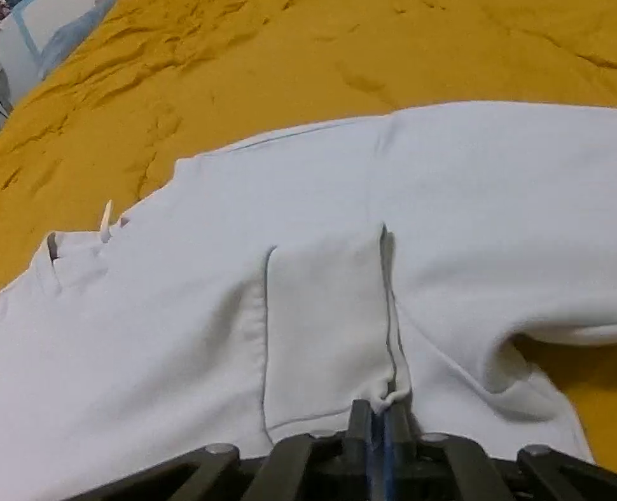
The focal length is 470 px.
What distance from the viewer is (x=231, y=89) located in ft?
1.666

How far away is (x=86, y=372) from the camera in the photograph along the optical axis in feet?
0.834

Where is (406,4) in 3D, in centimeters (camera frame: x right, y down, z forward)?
(10.3, -29.2, 49.5)

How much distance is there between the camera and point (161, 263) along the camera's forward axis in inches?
11.80

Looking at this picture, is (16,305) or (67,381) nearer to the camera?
(67,381)

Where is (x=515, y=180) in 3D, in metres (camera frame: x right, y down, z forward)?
(0.095, -0.035, 0.205)

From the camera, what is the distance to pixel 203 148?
1.365ft

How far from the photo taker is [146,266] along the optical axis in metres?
0.307

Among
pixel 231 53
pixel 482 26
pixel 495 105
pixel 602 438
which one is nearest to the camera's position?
pixel 602 438

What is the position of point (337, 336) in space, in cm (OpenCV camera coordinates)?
(1.0, 3.1, 17.1)

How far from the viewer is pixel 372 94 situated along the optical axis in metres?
0.347

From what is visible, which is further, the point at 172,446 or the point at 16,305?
the point at 16,305

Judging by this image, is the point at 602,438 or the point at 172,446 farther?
the point at 172,446

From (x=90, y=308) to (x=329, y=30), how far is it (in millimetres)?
406

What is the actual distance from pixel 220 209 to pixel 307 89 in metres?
0.161

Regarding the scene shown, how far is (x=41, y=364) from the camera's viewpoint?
28.9 cm

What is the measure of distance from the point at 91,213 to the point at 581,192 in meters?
0.430

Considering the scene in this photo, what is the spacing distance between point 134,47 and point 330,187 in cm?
108.6

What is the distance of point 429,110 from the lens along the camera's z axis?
0.277 meters

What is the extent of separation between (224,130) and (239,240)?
0.185 metres

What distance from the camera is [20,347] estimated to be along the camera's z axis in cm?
32.3

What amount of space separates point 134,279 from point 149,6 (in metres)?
1.187

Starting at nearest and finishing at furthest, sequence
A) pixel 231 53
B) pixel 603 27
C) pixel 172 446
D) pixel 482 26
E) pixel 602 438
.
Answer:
pixel 602 438 → pixel 172 446 → pixel 603 27 → pixel 482 26 → pixel 231 53
